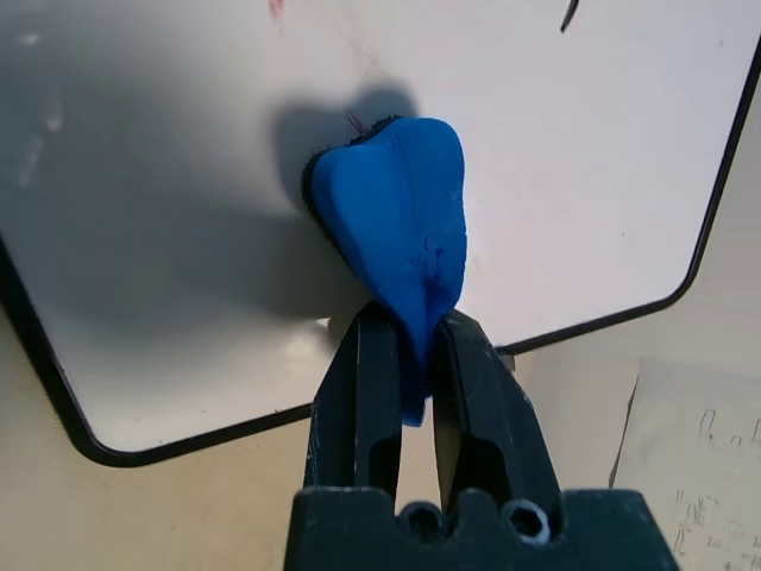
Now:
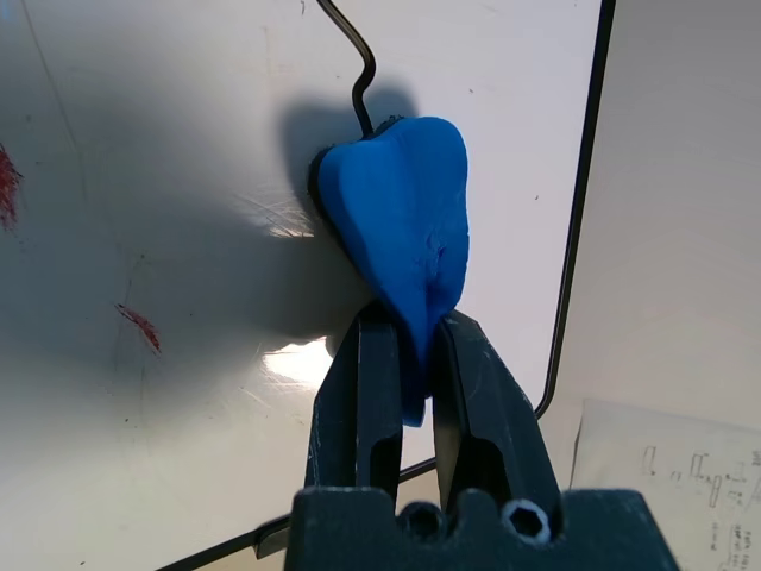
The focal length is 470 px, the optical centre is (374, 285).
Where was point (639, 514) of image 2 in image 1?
on the gripper
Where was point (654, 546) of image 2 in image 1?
on the gripper
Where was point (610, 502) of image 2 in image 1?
on the gripper
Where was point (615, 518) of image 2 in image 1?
on the gripper
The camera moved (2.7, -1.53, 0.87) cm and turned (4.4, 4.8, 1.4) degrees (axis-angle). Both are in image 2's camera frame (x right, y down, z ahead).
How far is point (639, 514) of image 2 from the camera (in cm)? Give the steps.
Same point in image 1: it moves with the camera, so can't triangulate
Depth by eye ≈ 6.1 cm
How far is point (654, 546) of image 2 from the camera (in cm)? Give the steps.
Same point in image 1: it moves with the camera, so can't triangulate
Depth by eye ≈ 5.9 cm
